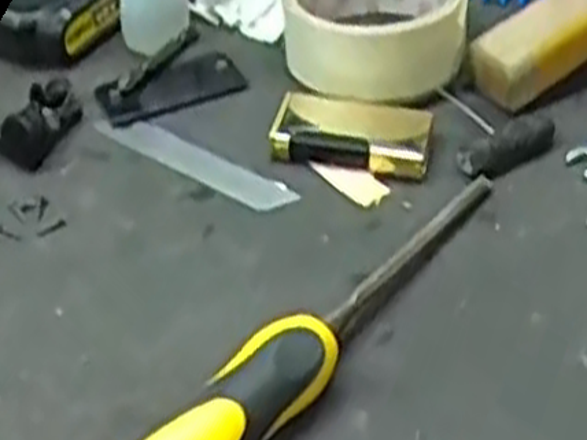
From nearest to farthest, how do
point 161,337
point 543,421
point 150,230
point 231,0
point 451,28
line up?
point 543,421, point 161,337, point 150,230, point 451,28, point 231,0

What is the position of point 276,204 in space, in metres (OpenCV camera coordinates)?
(-0.007, -0.007, 0.465)

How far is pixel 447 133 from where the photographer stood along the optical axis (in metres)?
0.49

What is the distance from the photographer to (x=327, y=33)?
49.6 centimetres

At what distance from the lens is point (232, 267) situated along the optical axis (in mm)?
433

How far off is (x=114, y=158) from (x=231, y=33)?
0.349 feet

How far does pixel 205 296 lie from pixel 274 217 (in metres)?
0.06

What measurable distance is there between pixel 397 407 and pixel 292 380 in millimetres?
42

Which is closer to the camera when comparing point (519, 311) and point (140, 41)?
point (519, 311)

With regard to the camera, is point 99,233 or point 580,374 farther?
point 99,233

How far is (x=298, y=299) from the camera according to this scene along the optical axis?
0.42 m

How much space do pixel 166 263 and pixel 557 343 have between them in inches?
6.17

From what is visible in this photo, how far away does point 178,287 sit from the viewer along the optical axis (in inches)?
16.72

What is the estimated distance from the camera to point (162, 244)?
445mm

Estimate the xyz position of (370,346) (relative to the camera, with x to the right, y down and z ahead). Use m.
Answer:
(0.029, 0.047, 0.404)

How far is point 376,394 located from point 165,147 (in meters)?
0.17

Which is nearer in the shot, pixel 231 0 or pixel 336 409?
pixel 336 409

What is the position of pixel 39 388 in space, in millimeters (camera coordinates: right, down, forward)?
(-90, 60, 393)

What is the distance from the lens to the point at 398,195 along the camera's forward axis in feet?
1.53

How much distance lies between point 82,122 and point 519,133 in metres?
0.20

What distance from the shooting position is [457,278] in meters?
0.43

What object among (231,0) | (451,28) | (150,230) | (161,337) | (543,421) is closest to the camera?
(543,421)

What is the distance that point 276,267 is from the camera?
437mm
